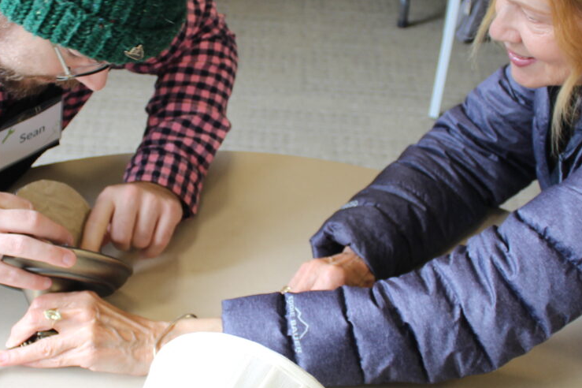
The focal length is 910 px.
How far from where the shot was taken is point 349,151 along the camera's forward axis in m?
2.85

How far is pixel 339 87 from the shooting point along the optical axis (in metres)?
3.18

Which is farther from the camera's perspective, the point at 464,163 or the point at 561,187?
the point at 464,163

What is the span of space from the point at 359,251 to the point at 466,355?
0.74ft

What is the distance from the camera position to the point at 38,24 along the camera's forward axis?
3.04 ft

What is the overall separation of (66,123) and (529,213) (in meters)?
0.73

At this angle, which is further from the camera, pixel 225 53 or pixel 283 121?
pixel 283 121

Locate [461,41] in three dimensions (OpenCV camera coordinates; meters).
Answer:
(0.64, -0.57, 3.46)

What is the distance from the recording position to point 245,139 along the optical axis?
2826mm

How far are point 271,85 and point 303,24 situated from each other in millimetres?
510

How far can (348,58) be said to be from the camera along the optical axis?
3.36m

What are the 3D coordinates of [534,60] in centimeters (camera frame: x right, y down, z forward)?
(32, -18, 122)

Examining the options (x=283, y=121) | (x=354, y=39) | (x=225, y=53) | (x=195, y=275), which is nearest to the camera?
(x=195, y=275)

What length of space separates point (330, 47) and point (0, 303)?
8.24 feet

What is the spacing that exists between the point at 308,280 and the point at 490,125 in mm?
406

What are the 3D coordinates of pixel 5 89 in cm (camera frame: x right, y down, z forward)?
(-37, -14, 115)

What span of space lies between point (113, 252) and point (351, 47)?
2394mm

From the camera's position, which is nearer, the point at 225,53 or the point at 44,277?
the point at 44,277

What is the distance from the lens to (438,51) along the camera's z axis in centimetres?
345

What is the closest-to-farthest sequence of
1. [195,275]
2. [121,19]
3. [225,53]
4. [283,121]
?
[121,19] → [195,275] → [225,53] → [283,121]

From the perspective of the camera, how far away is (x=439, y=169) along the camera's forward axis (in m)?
1.30

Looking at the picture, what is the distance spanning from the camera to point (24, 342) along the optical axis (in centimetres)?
96

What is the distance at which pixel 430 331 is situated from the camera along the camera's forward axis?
38.5 inches
